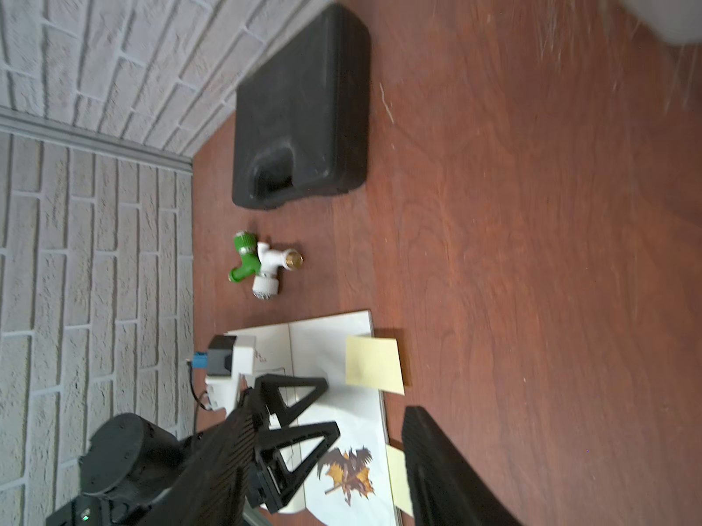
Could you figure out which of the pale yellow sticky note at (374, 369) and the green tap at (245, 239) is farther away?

That would be the green tap.

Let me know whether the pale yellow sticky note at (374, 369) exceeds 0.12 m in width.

no

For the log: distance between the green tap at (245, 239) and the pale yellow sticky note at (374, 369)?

I get 30.5 cm.

